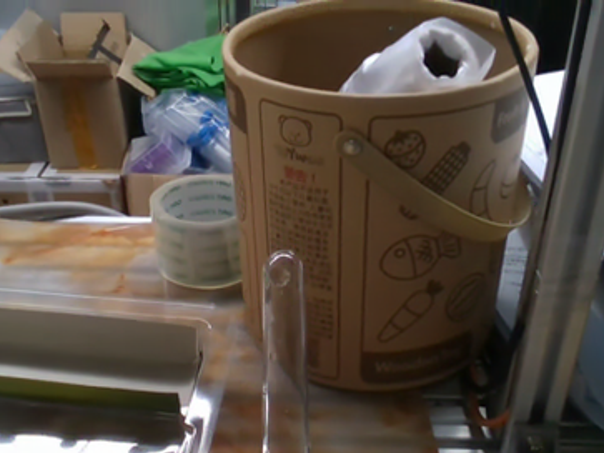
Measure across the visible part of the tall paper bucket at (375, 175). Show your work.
Physical size ≈ 18.3 cm
Opposite edges: (238, 205), (518, 180)
Size in pixels = √((518 - 238)² + (205 - 180)²) = 281 px
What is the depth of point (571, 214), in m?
0.380
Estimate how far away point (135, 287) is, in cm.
63.8
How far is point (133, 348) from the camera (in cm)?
53.6
